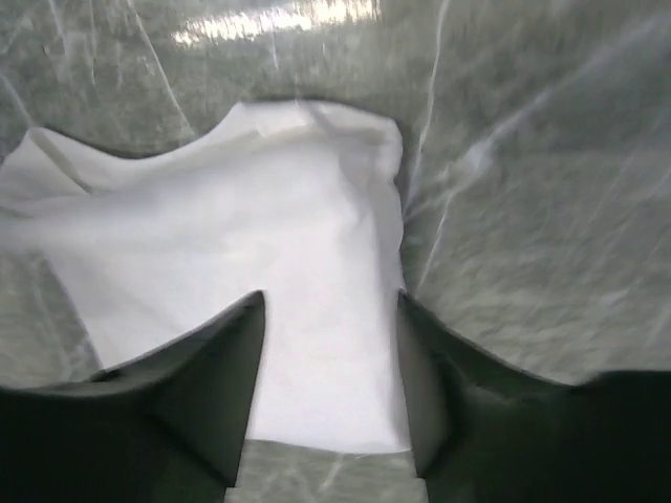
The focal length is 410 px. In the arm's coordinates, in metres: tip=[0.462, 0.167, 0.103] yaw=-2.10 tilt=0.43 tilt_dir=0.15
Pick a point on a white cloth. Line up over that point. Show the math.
White cloth: at (278, 204)
Where the gripper would land: (364, 232)
Error right in the picture ≈ -0.042 m
Error up in the picture ≈ 0.009 m
Picture right, in the arm's axes = (cos(yaw), sin(yaw)) = (cos(-2.10), sin(-2.10)) = (-0.505, -0.863)
Picture up, in the arm's axes = (-sin(yaw), cos(yaw)) = (0.863, -0.505)
Move = error right * picture right + error up * picture up = -0.042 * (-0.505, -0.863) + 0.009 * (0.863, -0.505) = (0.029, 0.032) m
New position = tip + move = (0.462, 0.167) + (0.029, 0.032) = (0.491, 0.199) m
Length of the move = sqrt(0.029^2 + 0.032^2) = 0.043 m
Lined up before the move (within 0.02 m)? 0.043 >= 0.02, so no
